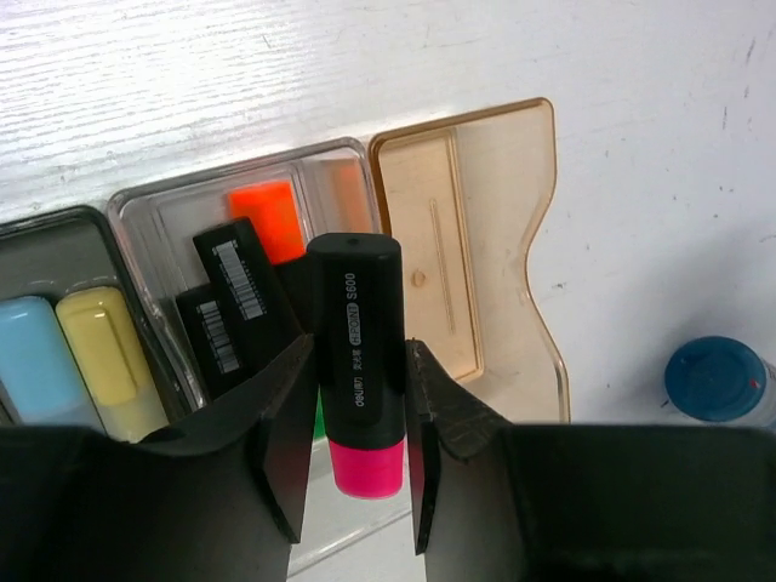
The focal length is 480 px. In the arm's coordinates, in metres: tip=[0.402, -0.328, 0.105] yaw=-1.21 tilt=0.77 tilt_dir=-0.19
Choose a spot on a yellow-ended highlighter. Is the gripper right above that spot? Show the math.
Yellow-ended highlighter: at (92, 315)
Spot straight below the gripper: (361, 349)
Gap right in the picture: about -0.078 m
Gap up in the picture: about 0.002 m
Picture right, in the arm's axes = (cos(yaw), sin(yaw)) = (cos(-1.21), sin(-1.21)) = (0.353, -0.936)
Picture up, in the arm's axes = (-sin(yaw), cos(yaw)) = (0.936, 0.353)
Move = gap right * picture right + gap up * picture up = -0.078 * (0.353, -0.936) + 0.002 * (0.936, 0.353) = (-0.026, 0.074) m
New position = tip + move = (0.402, -0.328) + (-0.026, 0.074) = (0.376, -0.254) m
Distance to move = sqrt((-0.026)^2 + 0.074^2) = 0.078 m
Lined up (within 0.02 m)? 0.078 >= 0.02, so no
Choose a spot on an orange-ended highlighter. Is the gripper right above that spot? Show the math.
Orange-ended highlighter: at (264, 203)
Spot straight below the gripper: (361, 349)
Gap right in the picture: about -0.012 m
Gap up in the picture: about 0.042 m
Picture right, in the arm's axes = (cos(yaw), sin(yaw)) = (cos(-1.21), sin(-1.21)) = (0.353, -0.936)
Picture up, in the arm's axes = (-sin(yaw), cos(yaw)) = (0.936, 0.353)
Move = gap right * picture right + gap up * picture up = -0.012 * (0.353, -0.936) + 0.042 * (0.936, 0.353) = (0.035, 0.026) m
New position = tip + move = (0.402, -0.328) + (0.035, 0.026) = (0.437, -0.302) m
Distance to move = sqrt(0.035^2 + 0.026^2) = 0.044 m
Lined up (within 0.02 m)? 0.044 >= 0.02, so no
